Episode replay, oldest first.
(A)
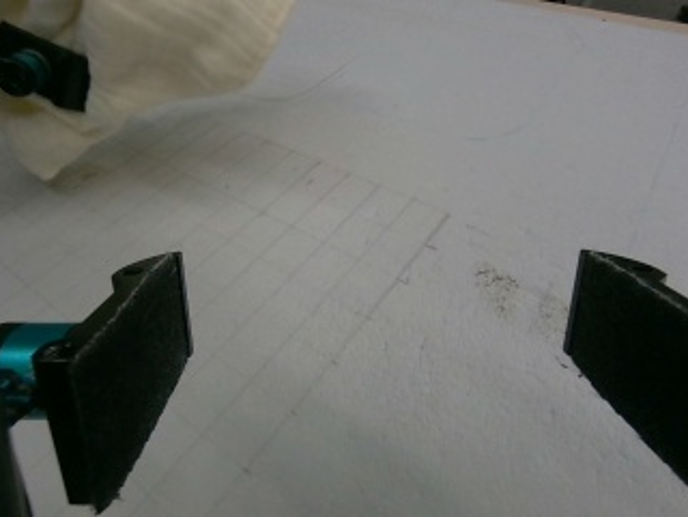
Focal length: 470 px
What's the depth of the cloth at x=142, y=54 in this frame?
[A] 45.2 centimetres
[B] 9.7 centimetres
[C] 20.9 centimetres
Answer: C
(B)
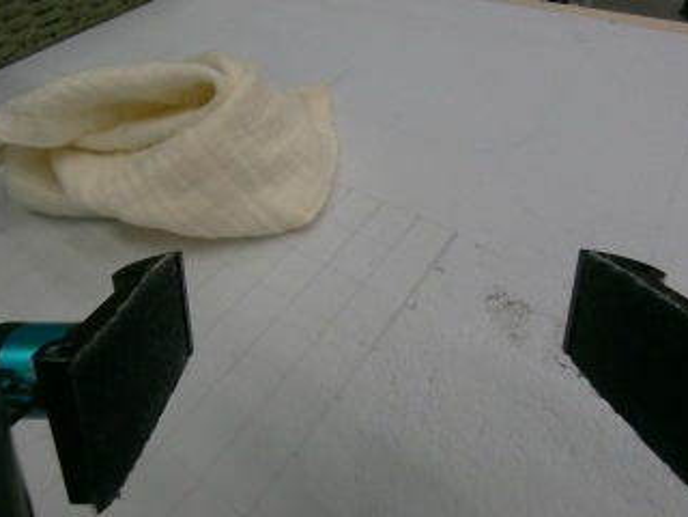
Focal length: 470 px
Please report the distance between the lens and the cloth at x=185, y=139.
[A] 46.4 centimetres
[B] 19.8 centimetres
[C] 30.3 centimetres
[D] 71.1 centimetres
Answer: B
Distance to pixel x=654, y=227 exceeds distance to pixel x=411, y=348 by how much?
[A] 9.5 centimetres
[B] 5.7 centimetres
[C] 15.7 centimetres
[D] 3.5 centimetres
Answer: D
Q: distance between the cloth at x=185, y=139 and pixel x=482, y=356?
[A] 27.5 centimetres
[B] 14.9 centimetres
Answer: B
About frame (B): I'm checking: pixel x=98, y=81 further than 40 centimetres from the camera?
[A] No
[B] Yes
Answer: A
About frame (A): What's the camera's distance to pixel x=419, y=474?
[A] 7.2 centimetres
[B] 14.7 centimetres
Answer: B
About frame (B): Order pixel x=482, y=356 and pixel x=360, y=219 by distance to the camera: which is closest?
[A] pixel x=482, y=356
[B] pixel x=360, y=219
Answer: A
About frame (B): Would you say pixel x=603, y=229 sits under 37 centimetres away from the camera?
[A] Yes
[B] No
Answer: A
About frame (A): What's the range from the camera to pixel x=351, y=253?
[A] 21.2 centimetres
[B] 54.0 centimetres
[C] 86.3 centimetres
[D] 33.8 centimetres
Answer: A
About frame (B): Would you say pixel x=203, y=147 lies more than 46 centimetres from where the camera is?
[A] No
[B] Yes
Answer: A
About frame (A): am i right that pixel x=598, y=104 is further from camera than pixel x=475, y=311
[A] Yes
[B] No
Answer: A
